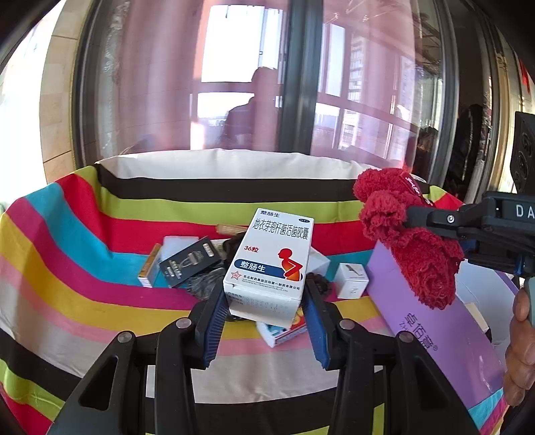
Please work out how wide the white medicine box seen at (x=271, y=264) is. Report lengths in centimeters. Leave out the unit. 4.0
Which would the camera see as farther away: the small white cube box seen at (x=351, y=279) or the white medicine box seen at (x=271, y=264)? small white cube box
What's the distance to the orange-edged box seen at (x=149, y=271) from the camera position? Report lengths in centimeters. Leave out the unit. 26.3
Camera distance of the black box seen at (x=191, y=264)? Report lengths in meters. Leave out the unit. 0.261
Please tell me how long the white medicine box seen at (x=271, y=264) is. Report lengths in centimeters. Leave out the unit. 7.2
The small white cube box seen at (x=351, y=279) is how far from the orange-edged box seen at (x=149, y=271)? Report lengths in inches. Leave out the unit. 11.5
